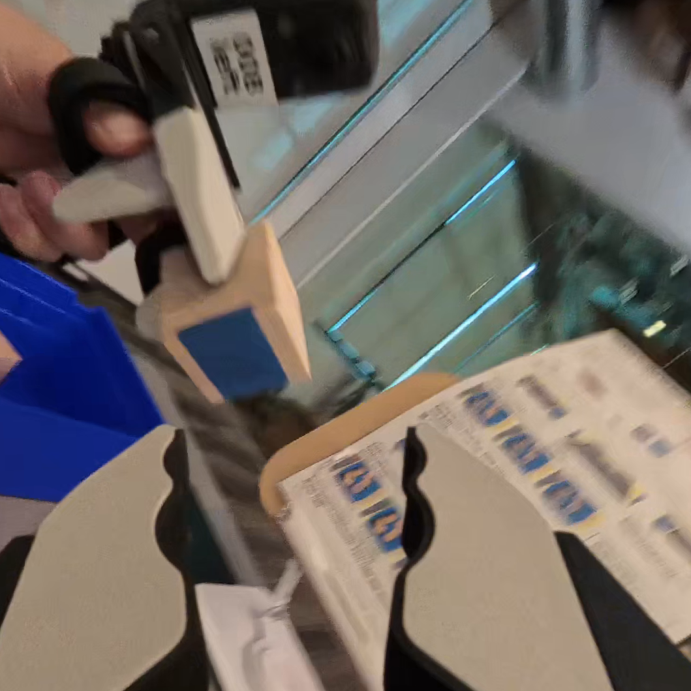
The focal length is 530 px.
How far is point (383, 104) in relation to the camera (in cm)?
364.0

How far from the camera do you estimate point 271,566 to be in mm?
2283

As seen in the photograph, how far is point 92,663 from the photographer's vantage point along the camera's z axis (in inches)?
2.33

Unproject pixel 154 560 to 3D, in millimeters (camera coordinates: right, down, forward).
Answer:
(-31, 36, 78)

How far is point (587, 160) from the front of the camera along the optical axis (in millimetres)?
3253

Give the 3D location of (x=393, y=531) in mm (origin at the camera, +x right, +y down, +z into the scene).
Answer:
(41, 169, 446)

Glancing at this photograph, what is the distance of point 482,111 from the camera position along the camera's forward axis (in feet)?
11.623

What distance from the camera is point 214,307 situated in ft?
0.524

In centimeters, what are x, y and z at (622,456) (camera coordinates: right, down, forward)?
(25.4, 11.0, 49.8)

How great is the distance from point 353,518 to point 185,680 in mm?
411

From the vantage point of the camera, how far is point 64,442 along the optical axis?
1.208ft

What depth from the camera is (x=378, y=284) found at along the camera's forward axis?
15.765 feet

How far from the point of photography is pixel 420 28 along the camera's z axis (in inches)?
140.84
